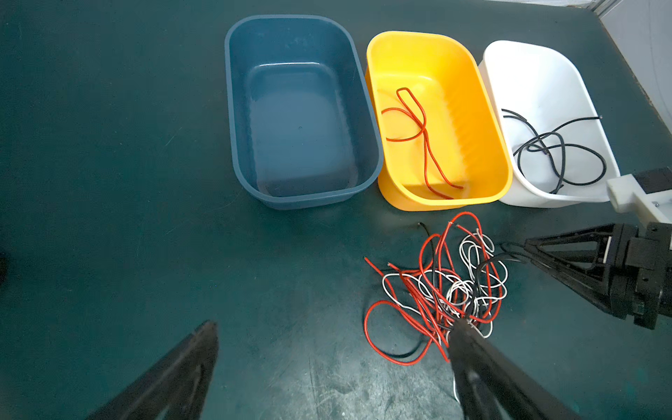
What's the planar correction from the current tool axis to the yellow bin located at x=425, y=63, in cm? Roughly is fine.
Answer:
right 15 cm, up 11 cm
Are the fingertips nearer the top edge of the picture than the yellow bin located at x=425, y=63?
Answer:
no
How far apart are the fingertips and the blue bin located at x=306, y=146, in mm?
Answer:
265 mm
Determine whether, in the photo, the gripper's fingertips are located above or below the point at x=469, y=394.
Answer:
above
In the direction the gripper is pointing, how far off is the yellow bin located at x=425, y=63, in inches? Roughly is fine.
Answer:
14 in
